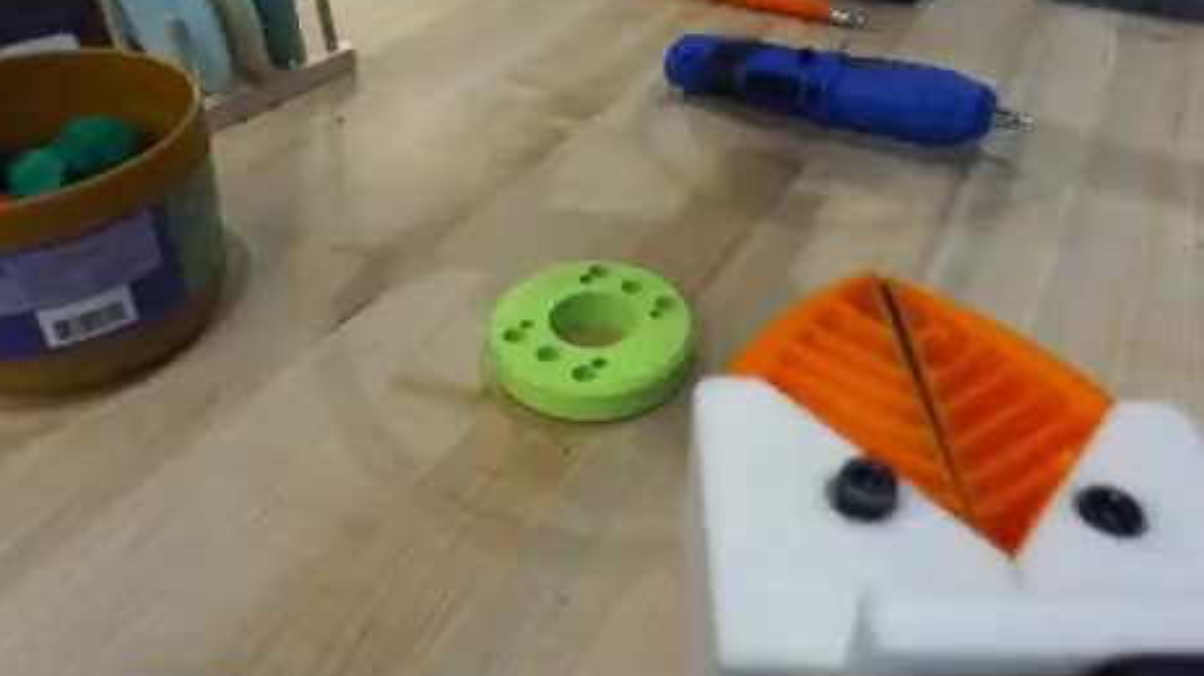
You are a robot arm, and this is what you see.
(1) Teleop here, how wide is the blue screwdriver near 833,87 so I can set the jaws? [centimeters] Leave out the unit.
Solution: 4.6
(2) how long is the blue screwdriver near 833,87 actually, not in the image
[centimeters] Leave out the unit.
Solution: 20.9
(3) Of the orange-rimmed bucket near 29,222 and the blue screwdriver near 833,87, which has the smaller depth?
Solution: orange-rimmed bucket
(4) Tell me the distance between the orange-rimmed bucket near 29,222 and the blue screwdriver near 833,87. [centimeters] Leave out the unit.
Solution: 42.1
